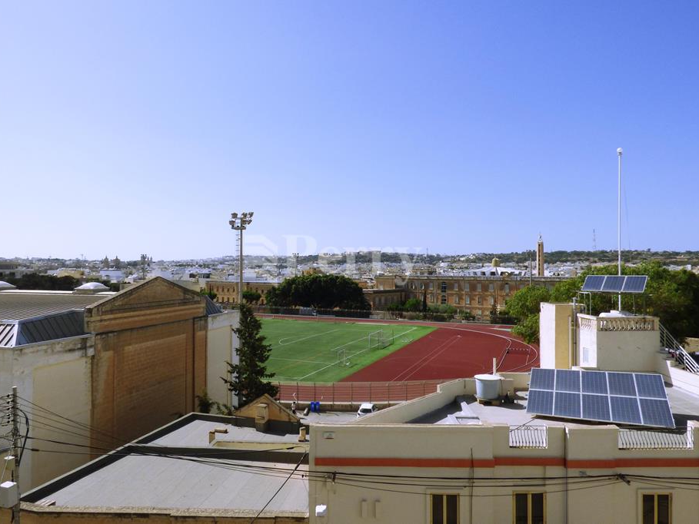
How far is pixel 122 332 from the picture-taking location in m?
21.7

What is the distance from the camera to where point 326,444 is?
425 inches

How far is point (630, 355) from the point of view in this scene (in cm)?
1582

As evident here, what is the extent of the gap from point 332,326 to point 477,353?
81.7ft

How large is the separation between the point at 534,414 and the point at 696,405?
4.41m

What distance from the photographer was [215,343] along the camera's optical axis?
29321 mm

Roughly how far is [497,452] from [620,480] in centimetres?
250

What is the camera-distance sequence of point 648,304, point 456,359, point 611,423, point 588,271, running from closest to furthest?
1. point 611,423
2. point 648,304
3. point 588,271
4. point 456,359

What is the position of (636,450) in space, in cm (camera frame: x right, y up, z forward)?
(585, -386, 1074)

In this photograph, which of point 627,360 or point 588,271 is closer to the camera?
point 627,360

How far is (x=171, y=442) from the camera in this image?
698 inches

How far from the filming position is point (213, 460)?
15.8 m

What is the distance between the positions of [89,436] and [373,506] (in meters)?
13.9

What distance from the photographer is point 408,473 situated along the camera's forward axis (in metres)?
10.7

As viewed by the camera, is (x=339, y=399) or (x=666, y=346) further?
(x=339, y=399)

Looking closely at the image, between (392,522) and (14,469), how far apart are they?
885 centimetres

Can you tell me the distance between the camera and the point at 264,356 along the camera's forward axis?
28.6 metres

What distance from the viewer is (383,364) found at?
46.8 meters

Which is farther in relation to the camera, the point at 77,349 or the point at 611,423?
the point at 77,349

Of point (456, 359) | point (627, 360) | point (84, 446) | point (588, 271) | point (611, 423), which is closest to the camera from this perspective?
point (611, 423)

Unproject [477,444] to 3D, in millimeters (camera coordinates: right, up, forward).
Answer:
(2635, -3761, 10711)

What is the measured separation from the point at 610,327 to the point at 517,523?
764cm

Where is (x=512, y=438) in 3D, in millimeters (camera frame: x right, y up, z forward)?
(3455, -3752, 11080)
